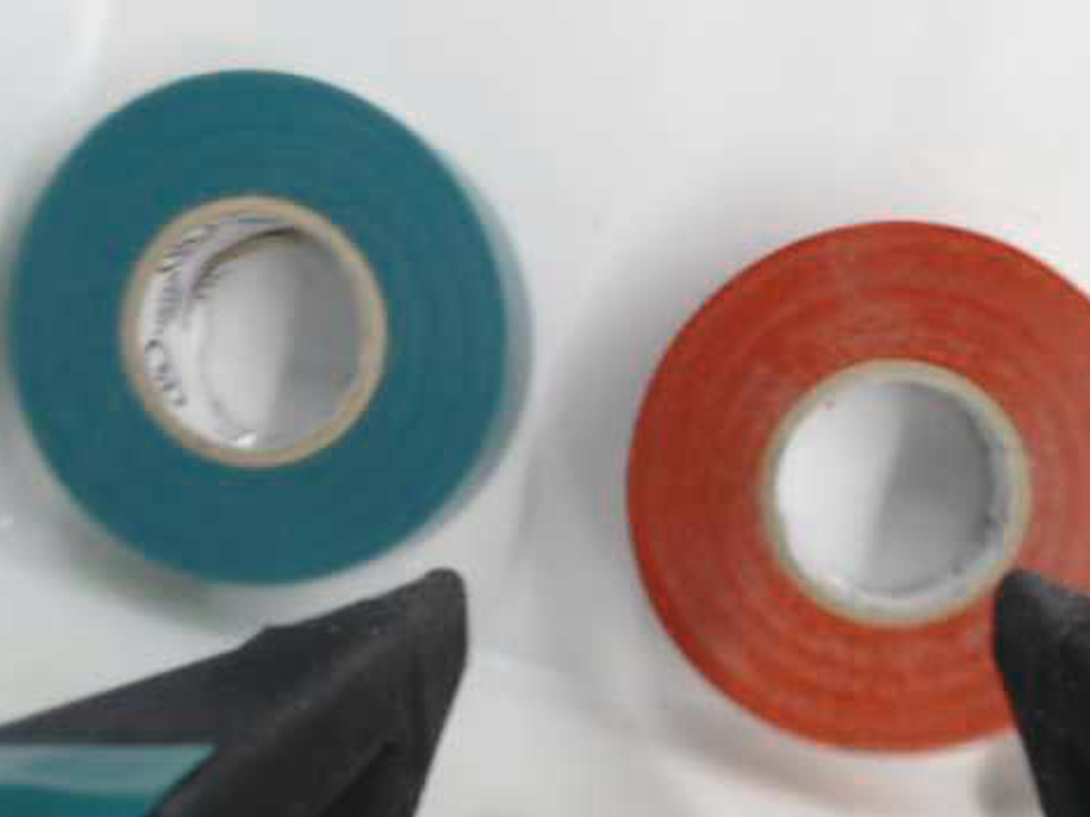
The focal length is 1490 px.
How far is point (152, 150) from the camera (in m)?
0.20
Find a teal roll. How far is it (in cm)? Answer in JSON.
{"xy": [437, 304], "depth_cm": 20.5}
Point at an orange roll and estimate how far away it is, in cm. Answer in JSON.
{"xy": [706, 491], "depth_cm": 20.2}
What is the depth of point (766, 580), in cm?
20.3
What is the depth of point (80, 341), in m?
0.21
